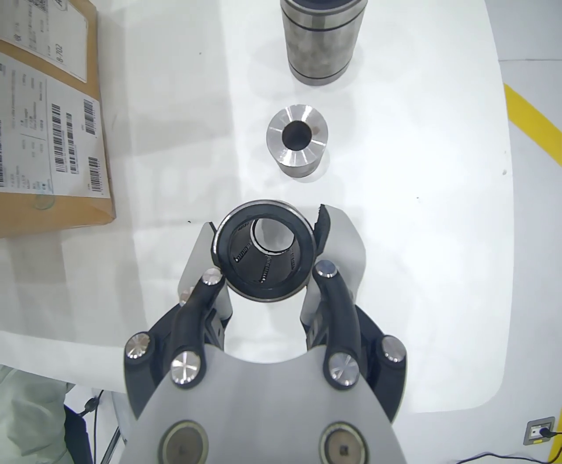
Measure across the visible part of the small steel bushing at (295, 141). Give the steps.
True size ≈ 3.7 cm
Edges: (271, 154), (326, 126)
Apparent size = √((326 − 271)² + (154 − 126)²) = 62 px
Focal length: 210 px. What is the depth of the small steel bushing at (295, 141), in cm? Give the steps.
Depth = focal length × true size / apparent size = 210 × 3.7 / 62 = 12.5 cm
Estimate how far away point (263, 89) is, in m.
0.18
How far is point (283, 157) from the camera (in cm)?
12.8
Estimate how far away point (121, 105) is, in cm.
20.2
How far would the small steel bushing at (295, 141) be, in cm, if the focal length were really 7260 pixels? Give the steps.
Depth = focal length × true size / apparent size = 7260 × 3.7 / 62 = 433.3 cm
